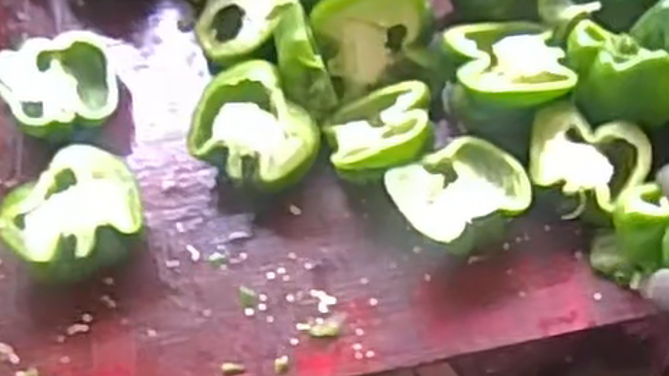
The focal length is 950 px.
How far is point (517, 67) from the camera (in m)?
0.627
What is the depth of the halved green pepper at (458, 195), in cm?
61.6
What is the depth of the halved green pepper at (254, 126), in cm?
64.8
